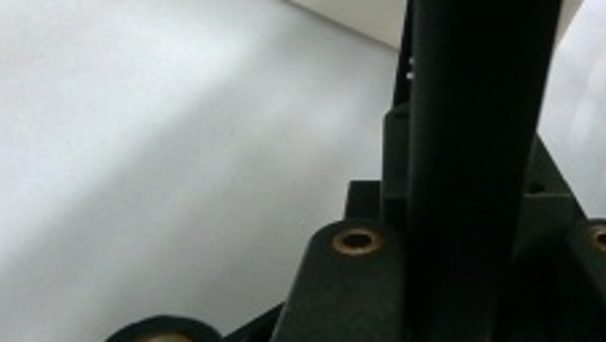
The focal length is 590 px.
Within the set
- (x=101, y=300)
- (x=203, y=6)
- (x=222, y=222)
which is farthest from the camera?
(x=203, y=6)

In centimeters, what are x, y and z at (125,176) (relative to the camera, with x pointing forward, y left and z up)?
(26.2, 7.3, -0.2)

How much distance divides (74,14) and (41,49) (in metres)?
0.031

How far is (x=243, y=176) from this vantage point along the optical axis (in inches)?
10.49

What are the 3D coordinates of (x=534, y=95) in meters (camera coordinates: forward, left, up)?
(0.057, -0.024, 0.008)

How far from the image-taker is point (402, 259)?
2.89 inches

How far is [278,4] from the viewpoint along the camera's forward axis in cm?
35.2

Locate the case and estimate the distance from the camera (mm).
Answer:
(491, 76), 55 mm

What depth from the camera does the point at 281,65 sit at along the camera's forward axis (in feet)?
1.040

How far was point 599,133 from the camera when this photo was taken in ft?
1.001

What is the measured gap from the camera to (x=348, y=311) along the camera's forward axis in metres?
0.064

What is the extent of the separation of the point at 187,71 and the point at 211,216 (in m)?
0.091

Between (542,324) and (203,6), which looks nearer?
(542,324)

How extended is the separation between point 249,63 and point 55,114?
0.094 meters

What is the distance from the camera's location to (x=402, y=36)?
1.044ft

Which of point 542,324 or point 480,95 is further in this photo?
point 542,324

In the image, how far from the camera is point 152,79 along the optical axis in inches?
11.83

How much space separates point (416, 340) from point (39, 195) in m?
0.209
